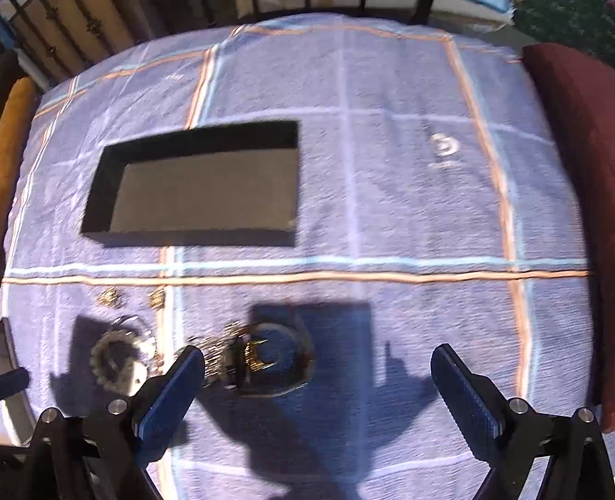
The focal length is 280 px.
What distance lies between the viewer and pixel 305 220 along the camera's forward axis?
0.754 feet

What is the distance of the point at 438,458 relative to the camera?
0.159 metres

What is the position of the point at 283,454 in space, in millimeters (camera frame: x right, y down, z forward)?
(-19, 151, 168)

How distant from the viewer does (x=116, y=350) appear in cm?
20.0

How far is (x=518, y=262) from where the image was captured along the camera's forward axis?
0.203 m

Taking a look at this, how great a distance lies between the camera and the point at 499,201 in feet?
0.710

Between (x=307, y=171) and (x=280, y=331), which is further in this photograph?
(x=307, y=171)

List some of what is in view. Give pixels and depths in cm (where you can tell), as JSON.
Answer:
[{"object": "dark red cushion", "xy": [614, 221]}, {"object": "wristwatch", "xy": [270, 359], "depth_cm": 19.7}, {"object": "pearl bracelet", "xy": [111, 364]}, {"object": "empty black tray", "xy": [101, 198], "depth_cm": 22.2}]

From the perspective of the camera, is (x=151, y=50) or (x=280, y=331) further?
(x=151, y=50)

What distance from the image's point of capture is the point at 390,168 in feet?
0.788

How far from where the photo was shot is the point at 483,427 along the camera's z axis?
0.059 metres

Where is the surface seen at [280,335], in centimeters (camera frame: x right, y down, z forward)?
(-2.0, 6.3, 20.2)

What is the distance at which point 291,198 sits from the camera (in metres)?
0.237

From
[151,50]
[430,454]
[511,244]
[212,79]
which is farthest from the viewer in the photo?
[151,50]

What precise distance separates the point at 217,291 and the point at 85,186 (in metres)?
0.222

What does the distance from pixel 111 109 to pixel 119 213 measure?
178 millimetres

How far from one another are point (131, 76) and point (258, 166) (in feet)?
0.960

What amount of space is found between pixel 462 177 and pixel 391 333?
156 mm
